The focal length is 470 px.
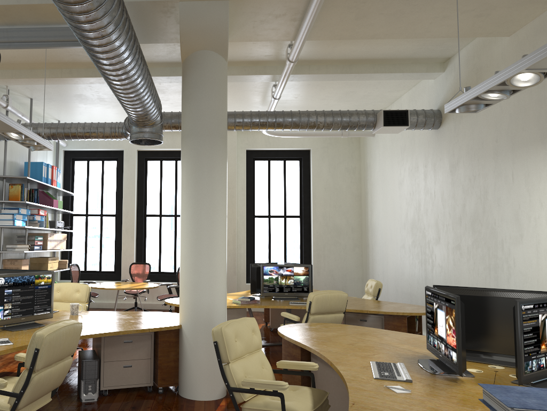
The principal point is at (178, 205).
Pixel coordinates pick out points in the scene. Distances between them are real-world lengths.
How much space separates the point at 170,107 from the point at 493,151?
5889 millimetres

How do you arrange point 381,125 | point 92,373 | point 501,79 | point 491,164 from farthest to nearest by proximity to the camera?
point 381,125 > point 491,164 > point 92,373 > point 501,79

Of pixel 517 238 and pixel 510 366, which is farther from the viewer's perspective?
pixel 517 238

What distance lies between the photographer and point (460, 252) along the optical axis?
6.84m

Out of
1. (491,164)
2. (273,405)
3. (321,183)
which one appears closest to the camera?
(273,405)

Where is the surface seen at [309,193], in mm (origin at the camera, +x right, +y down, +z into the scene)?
(3218, -284, 11711)

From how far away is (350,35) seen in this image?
5722 mm

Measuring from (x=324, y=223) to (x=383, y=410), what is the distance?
9.27m

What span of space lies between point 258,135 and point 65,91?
16.3 feet

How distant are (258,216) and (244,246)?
894 mm

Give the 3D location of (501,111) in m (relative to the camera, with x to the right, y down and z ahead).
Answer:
(4.00, -1.17, 5.88)

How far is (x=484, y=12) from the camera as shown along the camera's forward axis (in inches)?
202

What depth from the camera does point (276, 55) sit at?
7.14 metres

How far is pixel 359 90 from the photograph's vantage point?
8.67 meters

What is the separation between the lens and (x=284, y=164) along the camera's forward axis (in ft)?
39.2

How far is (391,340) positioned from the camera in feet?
14.3

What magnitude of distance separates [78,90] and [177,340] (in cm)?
550

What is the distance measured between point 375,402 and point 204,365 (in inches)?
97.3

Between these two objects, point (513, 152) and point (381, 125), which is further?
point (381, 125)

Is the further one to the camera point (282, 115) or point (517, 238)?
point (282, 115)

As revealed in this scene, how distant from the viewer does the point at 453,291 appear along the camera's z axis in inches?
149

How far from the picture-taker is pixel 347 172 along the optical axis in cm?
1150

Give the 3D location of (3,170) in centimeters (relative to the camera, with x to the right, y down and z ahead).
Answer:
(-324, -65, 874)
